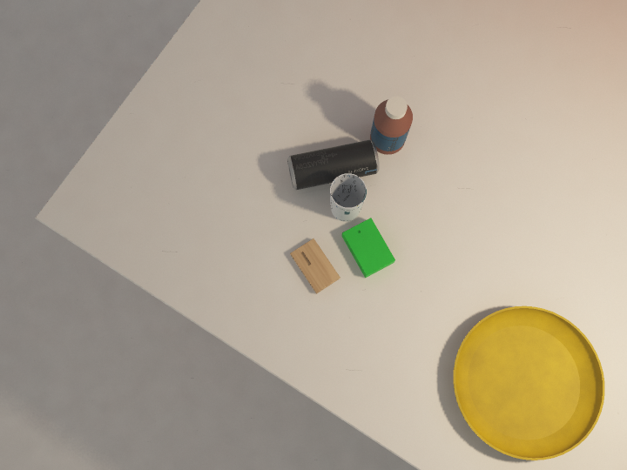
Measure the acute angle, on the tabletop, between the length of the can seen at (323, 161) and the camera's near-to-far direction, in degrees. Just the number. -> 78
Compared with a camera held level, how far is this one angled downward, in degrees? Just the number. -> 76
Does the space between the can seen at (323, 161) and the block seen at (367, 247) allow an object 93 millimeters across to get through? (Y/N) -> N
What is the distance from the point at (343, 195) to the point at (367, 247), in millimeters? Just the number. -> 94
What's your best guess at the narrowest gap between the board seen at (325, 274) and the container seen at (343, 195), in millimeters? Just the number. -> 48
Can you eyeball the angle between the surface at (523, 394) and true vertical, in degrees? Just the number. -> 90
